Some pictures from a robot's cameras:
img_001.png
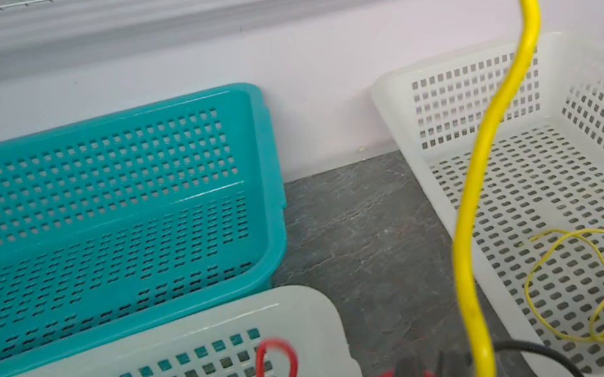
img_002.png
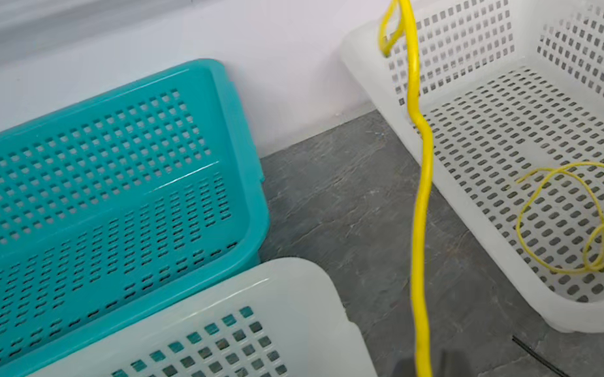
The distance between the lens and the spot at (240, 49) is 49 cm.
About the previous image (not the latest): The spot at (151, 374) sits 31 cm from the camera.
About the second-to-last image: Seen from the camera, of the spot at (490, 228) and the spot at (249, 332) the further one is the spot at (490, 228).
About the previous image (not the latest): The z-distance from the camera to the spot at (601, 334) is 31 cm.
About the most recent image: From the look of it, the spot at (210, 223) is 48 cm from the camera.
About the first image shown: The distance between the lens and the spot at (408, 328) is 37 cm.
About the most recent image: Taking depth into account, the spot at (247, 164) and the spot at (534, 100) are 31 cm apart.
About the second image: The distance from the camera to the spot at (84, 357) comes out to 30 cm.
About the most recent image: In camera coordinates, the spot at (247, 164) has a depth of 36 cm.
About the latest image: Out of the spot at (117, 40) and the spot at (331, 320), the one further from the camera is the spot at (117, 40).
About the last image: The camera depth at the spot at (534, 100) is 43 cm.
